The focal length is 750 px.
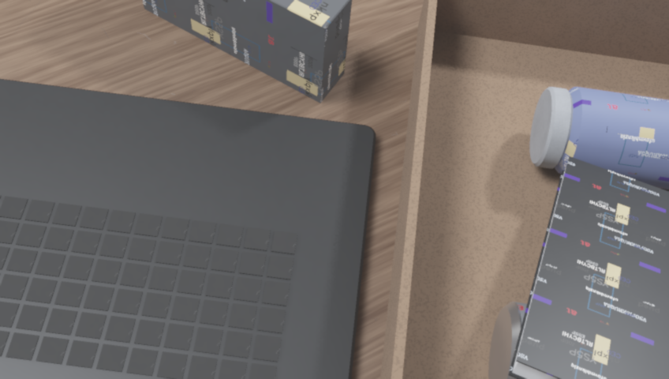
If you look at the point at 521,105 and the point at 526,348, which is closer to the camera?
the point at 526,348

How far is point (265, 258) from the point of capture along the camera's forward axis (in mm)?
510

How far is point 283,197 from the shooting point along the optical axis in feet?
1.76

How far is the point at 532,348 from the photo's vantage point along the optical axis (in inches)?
15.80

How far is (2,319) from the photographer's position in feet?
1.57

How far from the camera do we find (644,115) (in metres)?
0.52

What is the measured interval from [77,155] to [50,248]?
75 mm

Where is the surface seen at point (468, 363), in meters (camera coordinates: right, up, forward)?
(0.088, -0.114, 0.491)

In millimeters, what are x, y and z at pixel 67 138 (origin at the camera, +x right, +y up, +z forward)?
(-197, 37, 551)

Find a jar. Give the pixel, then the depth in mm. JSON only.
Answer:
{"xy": [603, 133], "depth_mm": 520}

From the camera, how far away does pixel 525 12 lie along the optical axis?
605mm

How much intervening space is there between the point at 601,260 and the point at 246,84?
0.30 meters

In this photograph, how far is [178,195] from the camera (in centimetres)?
53.2

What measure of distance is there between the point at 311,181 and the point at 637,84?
0.951 feet

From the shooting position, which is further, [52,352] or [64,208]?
[64,208]

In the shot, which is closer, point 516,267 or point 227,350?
point 227,350

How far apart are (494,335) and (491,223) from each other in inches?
3.67

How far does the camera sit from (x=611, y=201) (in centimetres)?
49.8
